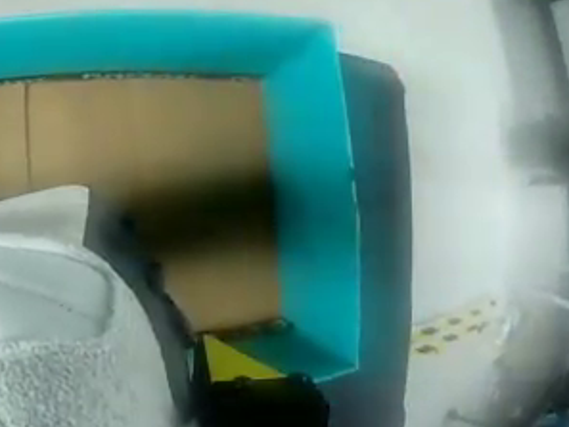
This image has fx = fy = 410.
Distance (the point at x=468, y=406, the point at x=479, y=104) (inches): 60
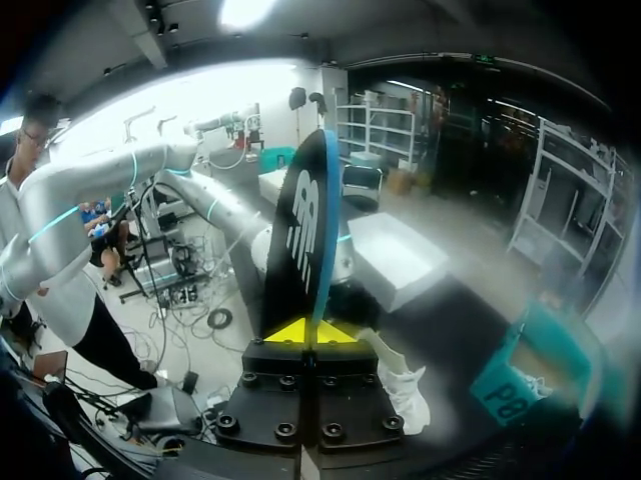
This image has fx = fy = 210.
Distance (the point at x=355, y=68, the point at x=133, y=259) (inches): 219
